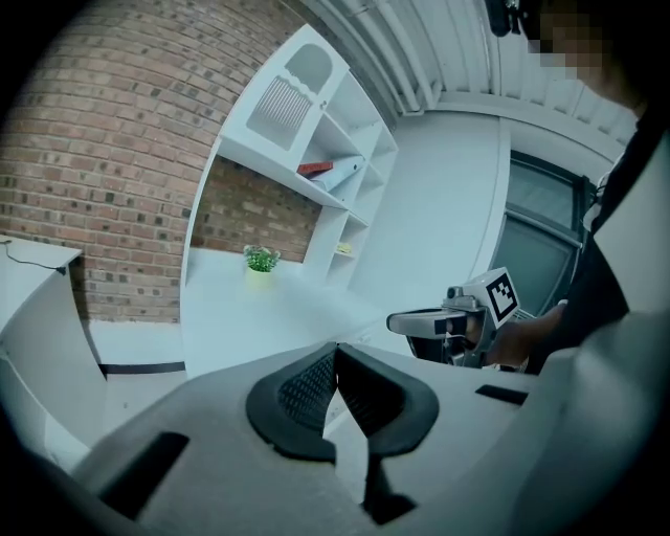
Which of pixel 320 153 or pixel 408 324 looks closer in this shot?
pixel 408 324

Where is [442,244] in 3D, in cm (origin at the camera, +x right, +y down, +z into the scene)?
(80.4, -15.4, 105.3)

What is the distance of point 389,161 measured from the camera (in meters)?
1.050

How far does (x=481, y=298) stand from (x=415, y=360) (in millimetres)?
174

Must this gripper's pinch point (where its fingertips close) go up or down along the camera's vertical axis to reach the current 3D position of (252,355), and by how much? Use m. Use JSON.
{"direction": "down", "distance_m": 0.169}

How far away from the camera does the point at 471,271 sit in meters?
0.922

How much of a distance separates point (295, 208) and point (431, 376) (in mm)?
1058

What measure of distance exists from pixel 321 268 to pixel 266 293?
1.311 feet

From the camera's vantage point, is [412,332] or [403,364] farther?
[412,332]

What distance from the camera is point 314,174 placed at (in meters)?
0.767

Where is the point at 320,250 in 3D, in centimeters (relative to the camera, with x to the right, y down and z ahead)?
(-9.4, -9.1, 99.8)

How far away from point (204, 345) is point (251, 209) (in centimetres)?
71.8

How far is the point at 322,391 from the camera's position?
0.250 ft

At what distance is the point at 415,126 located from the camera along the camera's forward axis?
1.220 meters

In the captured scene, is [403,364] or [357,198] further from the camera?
[357,198]

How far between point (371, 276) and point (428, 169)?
3.576 feet

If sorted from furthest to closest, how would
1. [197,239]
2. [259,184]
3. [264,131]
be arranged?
[259,184] → [197,239] → [264,131]

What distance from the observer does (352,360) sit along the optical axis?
0.080m

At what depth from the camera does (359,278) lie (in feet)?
4.635

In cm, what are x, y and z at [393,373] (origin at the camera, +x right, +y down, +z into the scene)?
(2.5, 4.8, 5.9)

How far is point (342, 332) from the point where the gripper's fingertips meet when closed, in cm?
53.3

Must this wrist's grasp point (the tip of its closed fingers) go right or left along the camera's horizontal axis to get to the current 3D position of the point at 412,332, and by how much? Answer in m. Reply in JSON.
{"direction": "right", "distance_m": 0.091}

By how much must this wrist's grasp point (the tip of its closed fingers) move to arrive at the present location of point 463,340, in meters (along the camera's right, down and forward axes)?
(0.169, 0.052, 0.061)

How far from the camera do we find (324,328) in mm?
578

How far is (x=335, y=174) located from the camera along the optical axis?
0.734m

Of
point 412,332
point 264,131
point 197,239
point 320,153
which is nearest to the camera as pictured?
point 412,332

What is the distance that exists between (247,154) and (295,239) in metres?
0.654
